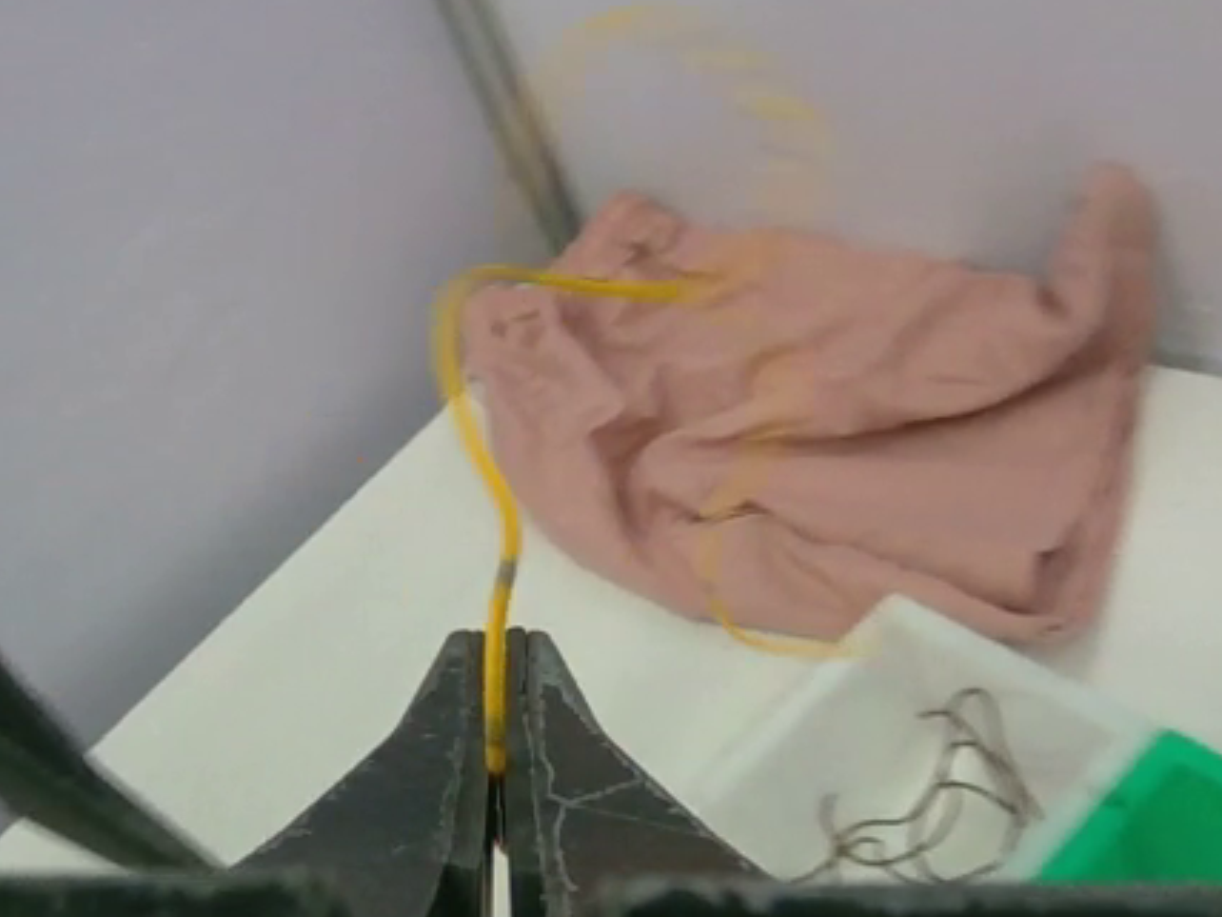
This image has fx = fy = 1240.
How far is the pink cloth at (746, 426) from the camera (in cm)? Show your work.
Physical size ≈ 36.4 cm
Edge pixels: (494, 441), (1138, 403)
Size in the image = sqrt((1138 - 494)^2 + (441 - 403)^2) = 645 px
Distance = focal length * physical size / size in the image = 1240 * 36.4 / 645 = 70.0 cm
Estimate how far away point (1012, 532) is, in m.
0.590
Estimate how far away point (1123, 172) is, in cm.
61.8
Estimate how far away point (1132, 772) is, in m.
0.421
